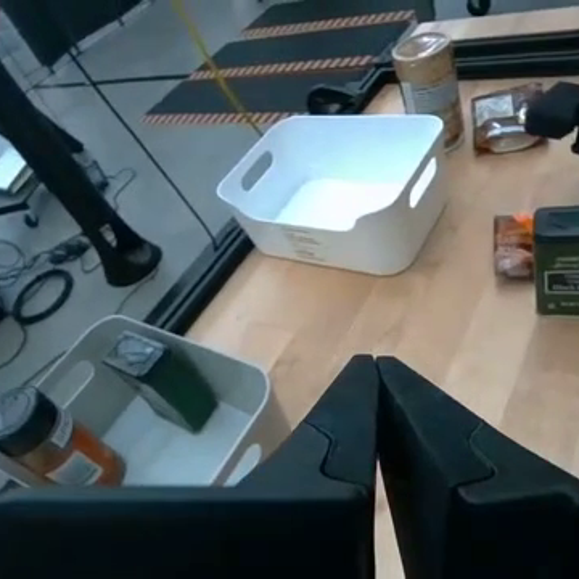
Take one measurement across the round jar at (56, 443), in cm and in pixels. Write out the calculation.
Physical span ≈ 4.2 cm
Edge pixels: (38, 473), (72, 418)
Span in the image = √((72 - 38)² + (473 - 418)²) = 65 px
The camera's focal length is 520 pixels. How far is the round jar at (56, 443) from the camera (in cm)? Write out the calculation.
Depth = focal length × physical span / span in the image = 520 × 4.2 / 65 = 33.6 cm
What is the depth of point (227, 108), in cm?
295.6
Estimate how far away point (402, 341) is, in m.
0.417
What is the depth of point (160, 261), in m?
2.148
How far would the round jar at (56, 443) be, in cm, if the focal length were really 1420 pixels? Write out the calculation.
Depth = focal length × physical span / span in the image = 1420 × 4.2 / 65 = 91.8 cm
